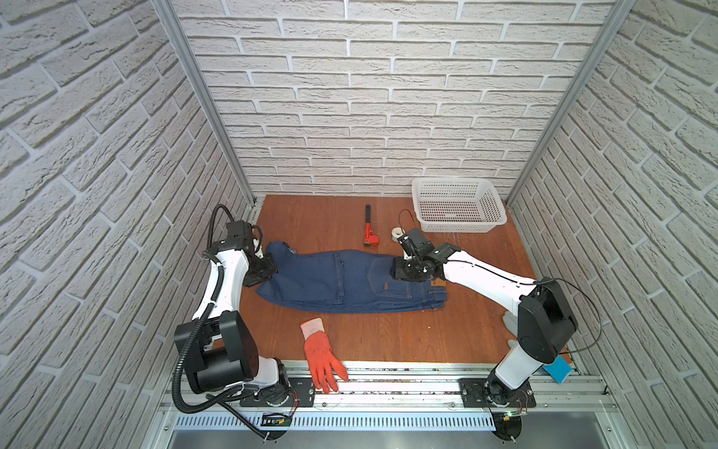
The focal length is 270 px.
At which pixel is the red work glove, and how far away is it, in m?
(324, 365), 0.783 m
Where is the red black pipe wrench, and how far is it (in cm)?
(370, 239), 109.1 cm
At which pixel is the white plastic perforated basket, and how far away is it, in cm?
(471, 204), 124.0 cm
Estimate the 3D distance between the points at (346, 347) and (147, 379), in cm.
51.4
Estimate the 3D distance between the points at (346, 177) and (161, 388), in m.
0.925
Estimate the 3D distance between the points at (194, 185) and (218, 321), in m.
0.595
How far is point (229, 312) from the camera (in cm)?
44.5
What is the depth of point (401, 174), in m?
1.187
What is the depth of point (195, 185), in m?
0.864
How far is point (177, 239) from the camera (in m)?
0.782
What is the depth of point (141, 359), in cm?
66.2
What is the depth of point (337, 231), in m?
1.125
